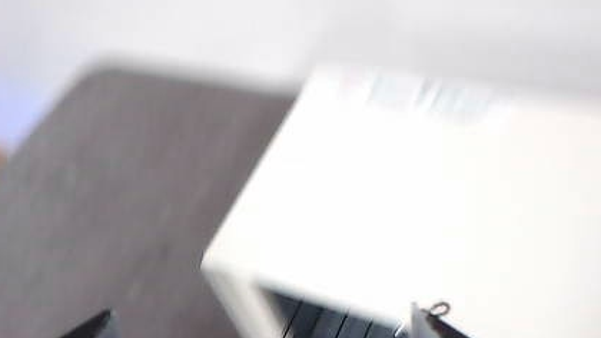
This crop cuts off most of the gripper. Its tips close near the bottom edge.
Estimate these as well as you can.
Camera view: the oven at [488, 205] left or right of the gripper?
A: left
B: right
B

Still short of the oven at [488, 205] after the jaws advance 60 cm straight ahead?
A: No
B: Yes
A

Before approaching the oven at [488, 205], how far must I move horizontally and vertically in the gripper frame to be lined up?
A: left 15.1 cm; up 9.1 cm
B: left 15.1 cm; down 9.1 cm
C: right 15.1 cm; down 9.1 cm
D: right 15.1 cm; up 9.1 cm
C

